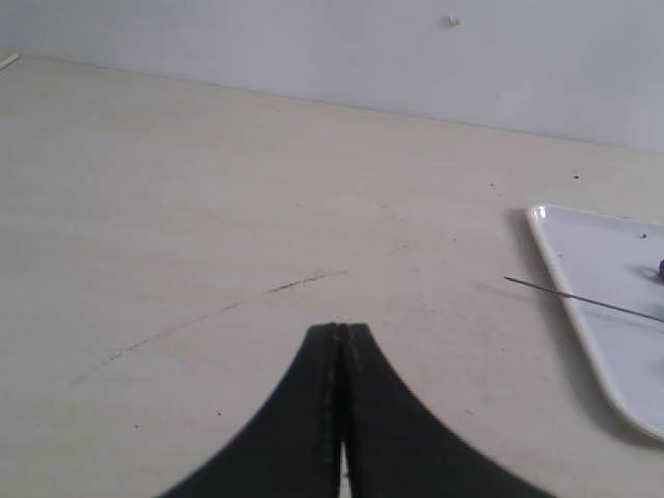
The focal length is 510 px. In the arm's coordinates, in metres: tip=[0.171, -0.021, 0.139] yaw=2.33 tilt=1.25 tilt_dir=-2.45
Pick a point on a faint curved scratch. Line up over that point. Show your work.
Faint curved scratch: pixel (301, 280)
Going straight down, the gripper lands: below the image
Offset right in the image ≈ 0.013 m
Offset up in the image ≈ 0.200 m
Image right, in the arm's axes = (cos(yaw), sin(yaw)) = (cos(2.33), sin(2.33)) = (-0.688, 0.725)
Image up, in the arm's axes = (-sin(yaw), cos(yaw)) = (-0.725, -0.688)
Move = offset right · image right + offset up · image up = 0.013 · (-0.688, 0.725) + 0.200 · (-0.725, -0.688) = (-0.154, -0.128) m
New position = tip + move = (0.171, -0.021) + (-0.154, -0.128) = (0.017, -0.149) m
Distance to move = √((-0.154)² + (-0.128)²) = 0.200 m
Lined up already (within 0.02 m)? 0.200 ≥ 0.02, so no
